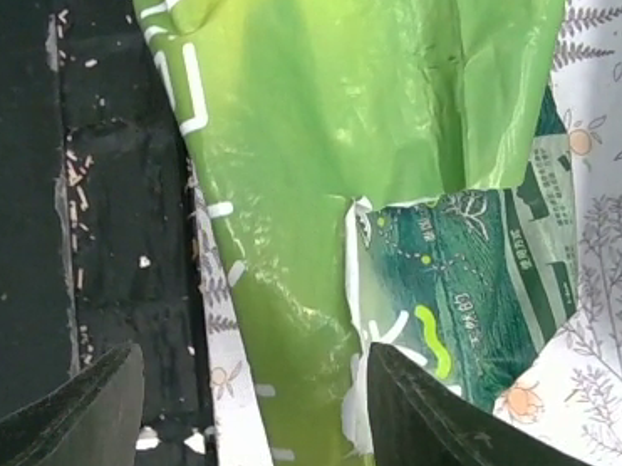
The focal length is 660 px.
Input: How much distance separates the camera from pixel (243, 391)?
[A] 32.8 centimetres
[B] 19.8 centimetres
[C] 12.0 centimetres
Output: A
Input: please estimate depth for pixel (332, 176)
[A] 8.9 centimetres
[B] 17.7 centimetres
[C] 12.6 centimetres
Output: B
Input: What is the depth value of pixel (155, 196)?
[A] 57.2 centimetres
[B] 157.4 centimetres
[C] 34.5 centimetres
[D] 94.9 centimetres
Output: C
